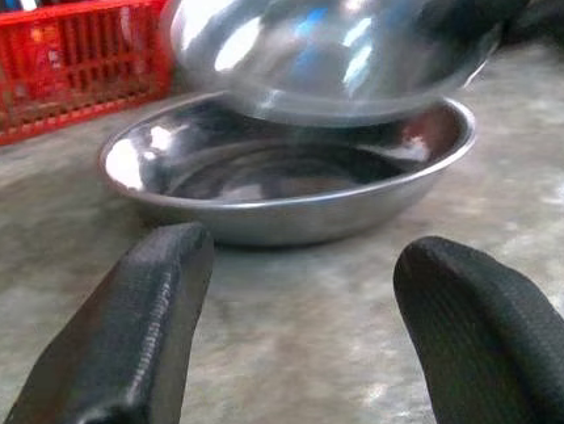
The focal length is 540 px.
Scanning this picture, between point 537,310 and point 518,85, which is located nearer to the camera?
point 537,310

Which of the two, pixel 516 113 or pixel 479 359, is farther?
pixel 516 113

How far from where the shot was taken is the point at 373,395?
138 mm

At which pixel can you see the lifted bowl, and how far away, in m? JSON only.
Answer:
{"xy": [331, 25], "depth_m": 0.272}

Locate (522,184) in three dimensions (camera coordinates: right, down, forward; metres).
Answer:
(0.109, -0.013, 0.243)

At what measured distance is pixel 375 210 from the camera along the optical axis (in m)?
0.195

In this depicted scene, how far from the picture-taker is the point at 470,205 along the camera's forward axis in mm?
228

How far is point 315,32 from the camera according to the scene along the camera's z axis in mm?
272

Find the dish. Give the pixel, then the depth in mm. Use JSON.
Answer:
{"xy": [278, 179], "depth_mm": 261}

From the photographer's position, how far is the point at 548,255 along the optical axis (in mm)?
191

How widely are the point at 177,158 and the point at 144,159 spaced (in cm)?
2.5

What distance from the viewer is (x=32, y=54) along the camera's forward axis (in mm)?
346

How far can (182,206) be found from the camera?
18.1 cm

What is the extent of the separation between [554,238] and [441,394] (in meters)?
0.136

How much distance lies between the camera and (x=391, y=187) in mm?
183

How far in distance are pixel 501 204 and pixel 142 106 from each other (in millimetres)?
292

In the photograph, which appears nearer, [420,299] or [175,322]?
[175,322]

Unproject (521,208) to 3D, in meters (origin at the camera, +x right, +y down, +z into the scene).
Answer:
(0.099, -0.002, 0.223)

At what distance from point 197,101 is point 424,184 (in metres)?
0.140
